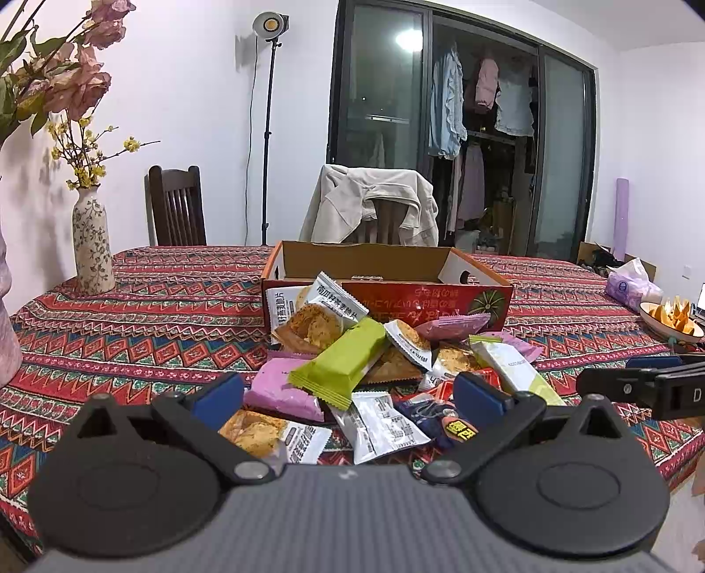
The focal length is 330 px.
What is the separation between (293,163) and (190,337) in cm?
178.9

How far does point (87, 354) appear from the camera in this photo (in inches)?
11.83

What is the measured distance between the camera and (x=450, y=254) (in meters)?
0.61

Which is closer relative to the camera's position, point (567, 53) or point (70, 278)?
point (70, 278)

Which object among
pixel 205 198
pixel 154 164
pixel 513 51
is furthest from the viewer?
pixel 513 51

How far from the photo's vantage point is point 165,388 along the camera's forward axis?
27.7cm

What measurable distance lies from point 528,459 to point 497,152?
14.059ft

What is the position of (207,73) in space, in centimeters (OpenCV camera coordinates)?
(-63.4, -98.4, 113.4)

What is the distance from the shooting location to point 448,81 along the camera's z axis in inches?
92.47

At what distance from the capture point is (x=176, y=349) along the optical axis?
34.5 cm

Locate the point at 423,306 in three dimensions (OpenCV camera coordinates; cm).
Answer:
(9.3, 1.6, 40.4)

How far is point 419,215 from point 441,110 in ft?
5.63

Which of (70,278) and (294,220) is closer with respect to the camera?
(70,278)

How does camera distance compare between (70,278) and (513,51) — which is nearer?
(70,278)

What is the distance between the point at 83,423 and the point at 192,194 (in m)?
1.31

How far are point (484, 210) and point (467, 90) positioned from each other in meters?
1.53

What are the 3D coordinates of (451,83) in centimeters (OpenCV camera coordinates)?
(90.4, -183.9, 235.9)

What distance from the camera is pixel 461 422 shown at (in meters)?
0.23

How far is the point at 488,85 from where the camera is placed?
91.37 inches

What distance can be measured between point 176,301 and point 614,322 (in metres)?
0.79

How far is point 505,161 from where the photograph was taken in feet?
11.84

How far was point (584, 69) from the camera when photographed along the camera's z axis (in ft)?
6.07

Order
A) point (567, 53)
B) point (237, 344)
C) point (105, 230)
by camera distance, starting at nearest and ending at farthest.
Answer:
1. point (237, 344)
2. point (105, 230)
3. point (567, 53)
